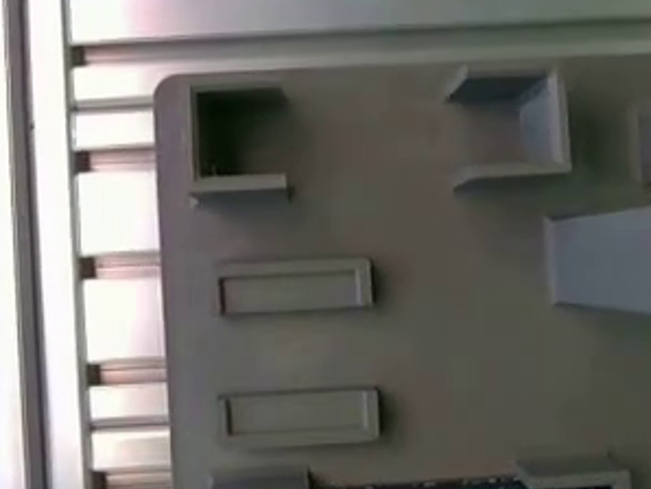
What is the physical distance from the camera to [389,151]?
0.319 metres

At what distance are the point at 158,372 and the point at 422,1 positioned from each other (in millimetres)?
171

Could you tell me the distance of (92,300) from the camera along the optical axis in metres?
0.320

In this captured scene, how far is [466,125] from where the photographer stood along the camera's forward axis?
320mm

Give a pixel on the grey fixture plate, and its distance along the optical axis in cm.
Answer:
(464, 350), 32.0 cm

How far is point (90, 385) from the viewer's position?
1.058 ft

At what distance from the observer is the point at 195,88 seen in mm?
279

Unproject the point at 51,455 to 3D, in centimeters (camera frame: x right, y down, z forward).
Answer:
(-10.2, 7.9, 32.2)

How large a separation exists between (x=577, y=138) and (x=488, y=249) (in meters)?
0.053

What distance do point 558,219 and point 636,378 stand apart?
0.219 feet

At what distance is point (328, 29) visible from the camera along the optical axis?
1.067 ft

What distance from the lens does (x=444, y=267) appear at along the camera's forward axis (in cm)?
31.9

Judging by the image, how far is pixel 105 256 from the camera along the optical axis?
0.324 meters

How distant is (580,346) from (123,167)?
0.598ft

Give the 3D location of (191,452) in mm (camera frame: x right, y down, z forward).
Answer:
(-49, 76, 315)
